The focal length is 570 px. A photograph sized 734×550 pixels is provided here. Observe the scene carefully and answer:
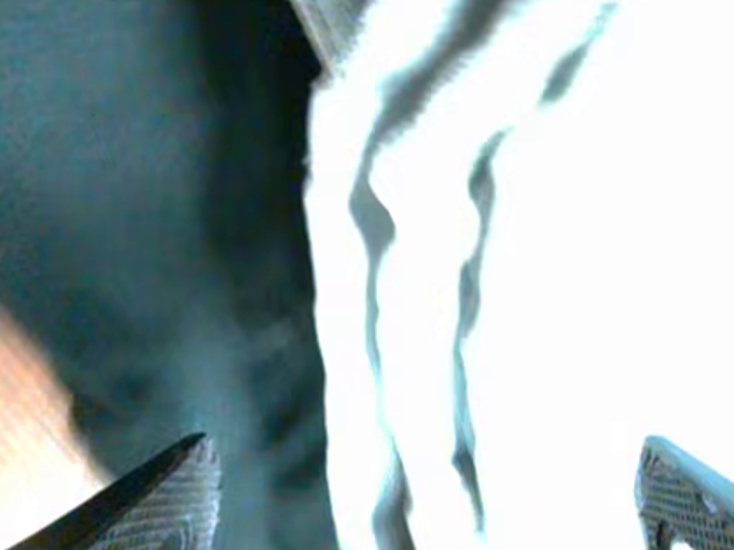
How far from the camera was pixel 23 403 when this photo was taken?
0.16 meters

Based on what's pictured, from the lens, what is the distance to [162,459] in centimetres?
8.5

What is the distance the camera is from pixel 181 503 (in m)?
0.09

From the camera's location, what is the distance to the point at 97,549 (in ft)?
0.22

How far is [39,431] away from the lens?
0.539ft

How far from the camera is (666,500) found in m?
0.08

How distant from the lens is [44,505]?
168mm

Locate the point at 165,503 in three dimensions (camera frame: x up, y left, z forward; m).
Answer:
(-0.031, 0.027, 0.082)

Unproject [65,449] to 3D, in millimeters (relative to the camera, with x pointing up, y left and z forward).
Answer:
(-48, 83, 169)

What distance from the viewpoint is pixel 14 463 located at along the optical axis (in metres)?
0.16

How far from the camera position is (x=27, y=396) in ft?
0.53

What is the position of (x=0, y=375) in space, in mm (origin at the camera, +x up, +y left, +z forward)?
(-26, 92, 156)
